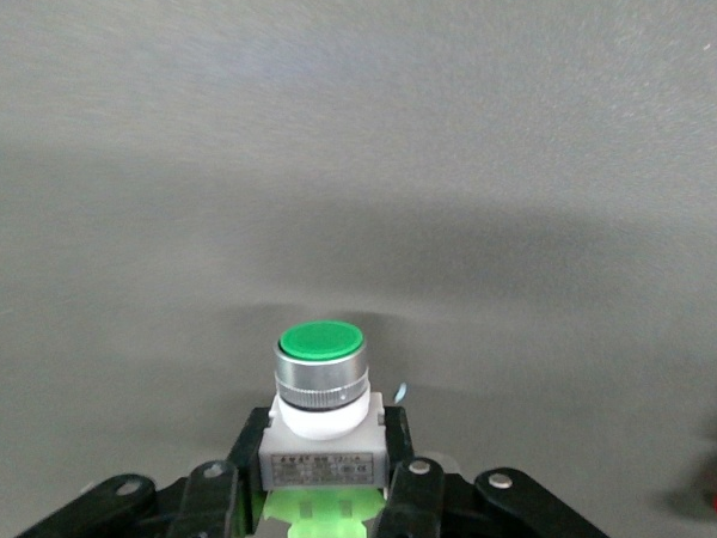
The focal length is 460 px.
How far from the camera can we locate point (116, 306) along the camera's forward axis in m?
0.173

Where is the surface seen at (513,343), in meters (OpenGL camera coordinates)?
(0.060, -0.029, -0.178)

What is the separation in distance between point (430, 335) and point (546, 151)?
0.254 ft

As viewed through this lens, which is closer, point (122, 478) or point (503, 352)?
point (122, 478)

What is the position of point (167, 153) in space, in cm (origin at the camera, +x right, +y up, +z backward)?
(-6.5, 3.9, -15.7)

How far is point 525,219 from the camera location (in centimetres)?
16.4

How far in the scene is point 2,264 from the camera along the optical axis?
0.168 m

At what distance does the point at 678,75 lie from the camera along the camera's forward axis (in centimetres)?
15.1

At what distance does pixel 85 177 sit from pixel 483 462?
18.9cm

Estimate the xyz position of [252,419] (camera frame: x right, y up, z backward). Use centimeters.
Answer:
(-3.4, -4.8, -14.8)

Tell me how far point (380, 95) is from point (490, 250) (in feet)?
0.217

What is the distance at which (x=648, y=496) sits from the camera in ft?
0.656

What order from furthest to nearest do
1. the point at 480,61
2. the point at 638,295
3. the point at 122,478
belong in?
the point at 638,295
the point at 480,61
the point at 122,478

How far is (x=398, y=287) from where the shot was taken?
17.1cm

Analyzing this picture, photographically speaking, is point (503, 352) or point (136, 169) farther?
point (503, 352)

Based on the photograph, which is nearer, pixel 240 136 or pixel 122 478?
pixel 122 478

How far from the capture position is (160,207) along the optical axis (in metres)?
0.163

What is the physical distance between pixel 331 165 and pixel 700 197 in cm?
13.0

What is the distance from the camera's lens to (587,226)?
16.5 centimetres

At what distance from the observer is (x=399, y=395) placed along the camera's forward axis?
185mm

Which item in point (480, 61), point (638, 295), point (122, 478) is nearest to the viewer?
point (122, 478)

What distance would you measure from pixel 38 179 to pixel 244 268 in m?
0.076

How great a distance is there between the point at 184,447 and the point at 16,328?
80mm
